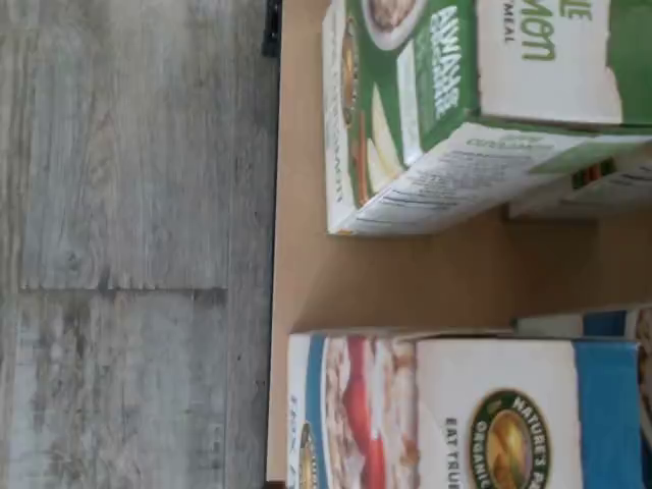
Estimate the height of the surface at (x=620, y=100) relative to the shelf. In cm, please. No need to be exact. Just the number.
20

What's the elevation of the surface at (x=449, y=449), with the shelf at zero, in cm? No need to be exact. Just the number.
20

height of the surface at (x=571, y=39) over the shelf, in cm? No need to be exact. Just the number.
20

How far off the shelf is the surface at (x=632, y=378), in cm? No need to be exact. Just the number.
20

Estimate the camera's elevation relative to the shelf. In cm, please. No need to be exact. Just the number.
35

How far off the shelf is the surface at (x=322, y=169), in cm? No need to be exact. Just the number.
0

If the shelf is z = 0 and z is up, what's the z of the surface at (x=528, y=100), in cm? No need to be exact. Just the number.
20

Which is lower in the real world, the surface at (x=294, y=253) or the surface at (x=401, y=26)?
surface at (x=294, y=253)

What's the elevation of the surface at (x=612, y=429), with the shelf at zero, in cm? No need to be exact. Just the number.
20

